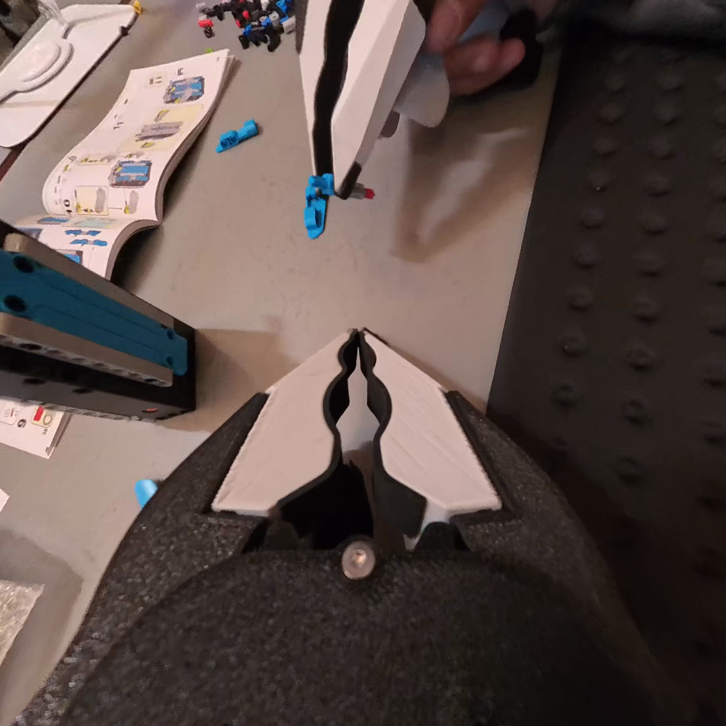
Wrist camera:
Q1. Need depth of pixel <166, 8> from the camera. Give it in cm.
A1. 35.0

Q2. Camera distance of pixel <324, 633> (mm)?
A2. 43

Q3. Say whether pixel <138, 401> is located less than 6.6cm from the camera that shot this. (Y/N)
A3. N.

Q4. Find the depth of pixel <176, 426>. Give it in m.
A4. 0.181

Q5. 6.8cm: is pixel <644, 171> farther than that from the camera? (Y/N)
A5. Y.

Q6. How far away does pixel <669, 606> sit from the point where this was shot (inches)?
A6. 3.8

